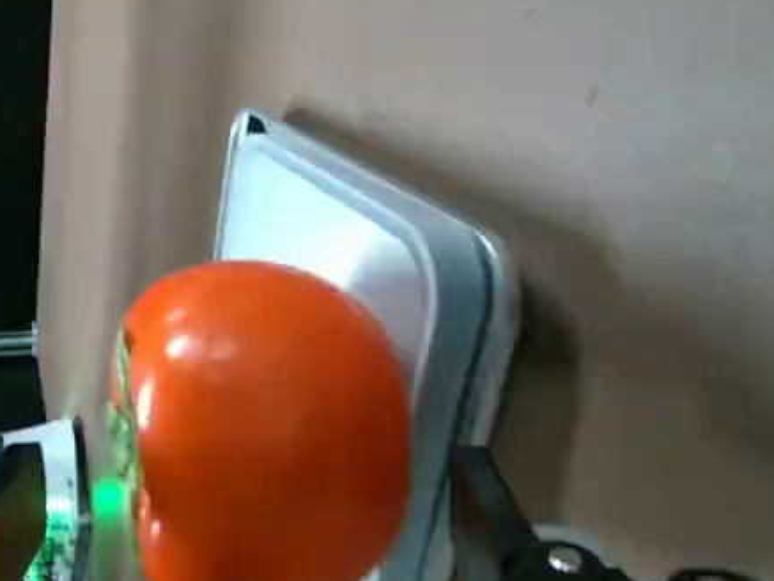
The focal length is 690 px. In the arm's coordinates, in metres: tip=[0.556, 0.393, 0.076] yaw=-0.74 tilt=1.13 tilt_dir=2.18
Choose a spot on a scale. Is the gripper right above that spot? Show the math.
Scale: pixel (305, 206)
Where the gripper would land: (251, 450)
Offset right in the image ≈ -0.049 m (measured in the arm's xy plane; from this camera angle, the point appears right of the landing spot)
Offset up in the image ≈ 0.061 m
Image right, in the arm's axes = (cos(yaw), sin(yaw)) = (cos(-0.74), sin(-0.74)) = (0.738, -0.674)
Image up, in the arm's axes = (-sin(yaw), cos(yaw)) = (0.674, 0.738)
Move = offset right * image right + offset up * image up = -0.049 * (0.738, -0.674) + 0.061 * (0.674, 0.738) = (0.005, 0.078) m
New position = tip + move = (0.556, 0.393) + (0.005, 0.078) = (0.561, 0.471) m
Length of the move = sqrt(0.005^2 + 0.078^2) = 0.078 m
Lined up (within 0.02 m)? 0.078 >= 0.02, so no
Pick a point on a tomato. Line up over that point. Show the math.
Tomato: pixel (264, 388)
Where the gripper would land: (251, 450)
Offset right in the image ≈ 0.021 m
Offset up in the image ≈ 0.017 m
Image right, in the arm's axes = (cos(yaw), sin(yaw)) = (cos(-0.74), sin(-0.74)) = (0.738, -0.674)
Image up, in the arm's axes = (-sin(yaw), cos(yaw)) = (0.674, 0.738)
Move = offset right * image right + offset up * image up = 0.021 * (0.738, -0.674) + 0.017 * (0.674, 0.738) = (0.027, -0.002) m
New position = tip + move = (0.556, 0.393) + (0.027, -0.002) = (0.583, 0.391) m
Length of the move = sqrt(0.027^2 + (-0.002)^2) = 0.027 m
Already lined up (within 0.02 m)? 0.027 >= 0.02, so no
